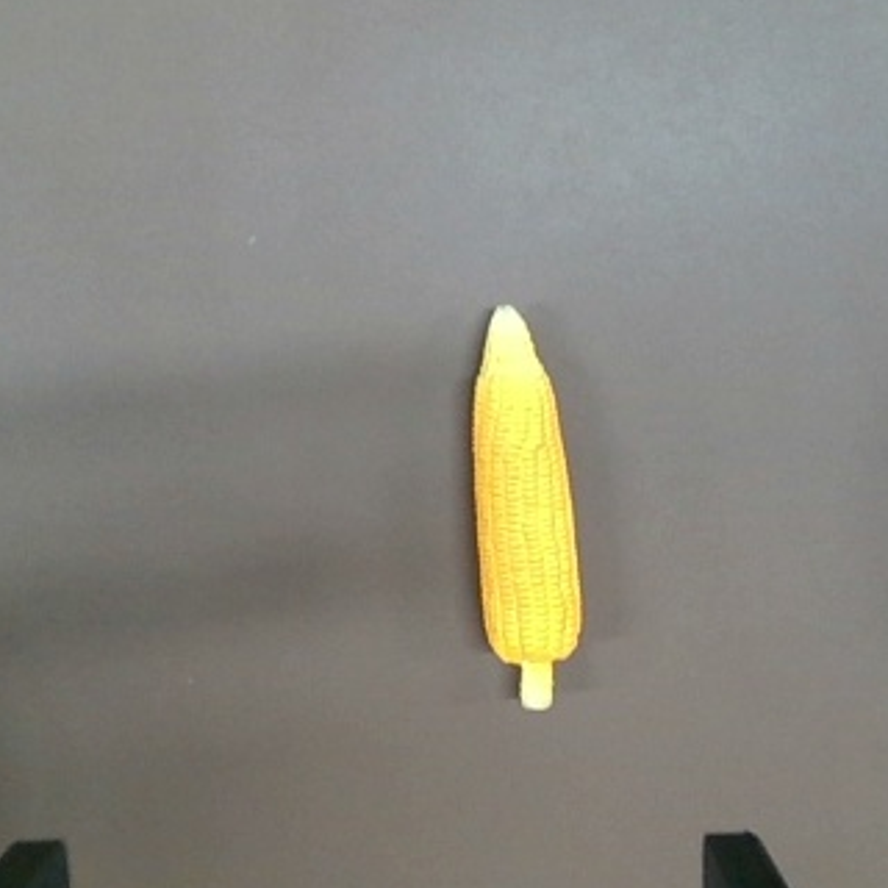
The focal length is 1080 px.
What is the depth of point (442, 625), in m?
0.58
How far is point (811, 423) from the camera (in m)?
0.56
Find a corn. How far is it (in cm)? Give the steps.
Pixel: (531, 606)
Opposite edges: (507, 306), (540, 710)
Span in the image = sqrt((540 - 507)**2 + (710 - 306)**2) = 405 px
True span ~ 21.4 cm
Distance = focal length * true span / span in the image = 1080 * 21.4 / 405 = 57.1 cm
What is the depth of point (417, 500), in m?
0.57
